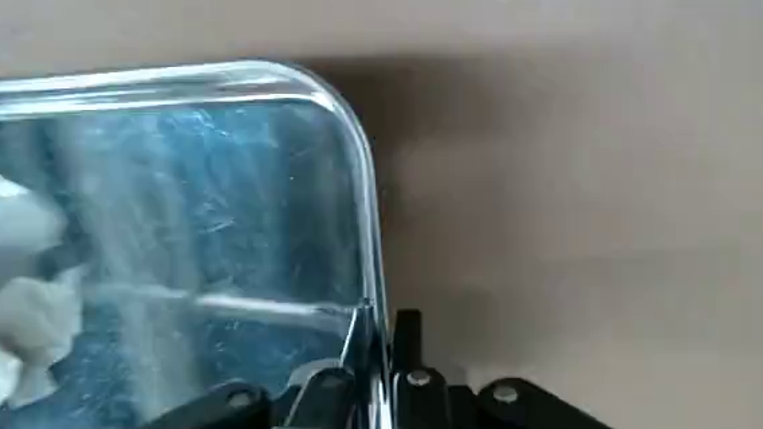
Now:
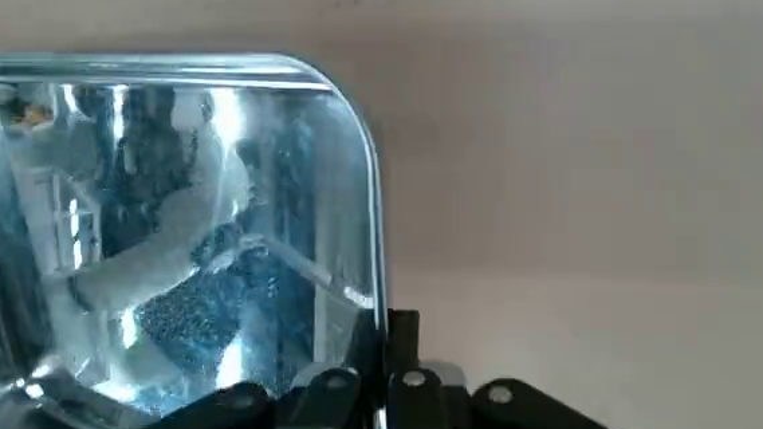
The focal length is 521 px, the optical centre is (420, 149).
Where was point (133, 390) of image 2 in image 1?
out of view
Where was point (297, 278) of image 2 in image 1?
moved
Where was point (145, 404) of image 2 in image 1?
out of view
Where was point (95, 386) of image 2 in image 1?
out of view
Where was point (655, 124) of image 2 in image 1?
[751, 274]
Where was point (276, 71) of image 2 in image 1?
moved
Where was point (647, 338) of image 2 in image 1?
out of view
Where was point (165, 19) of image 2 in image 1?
out of view
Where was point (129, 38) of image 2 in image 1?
out of view
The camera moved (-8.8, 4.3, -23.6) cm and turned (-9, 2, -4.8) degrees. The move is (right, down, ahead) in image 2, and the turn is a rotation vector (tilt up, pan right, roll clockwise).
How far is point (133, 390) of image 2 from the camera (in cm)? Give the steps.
In image 1: out of view, so can't triangulate
Depth ~ 17.8 cm
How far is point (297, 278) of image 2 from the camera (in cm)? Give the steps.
In image 1: it moved, so can't triangulate
Depth ~ 14.9 cm
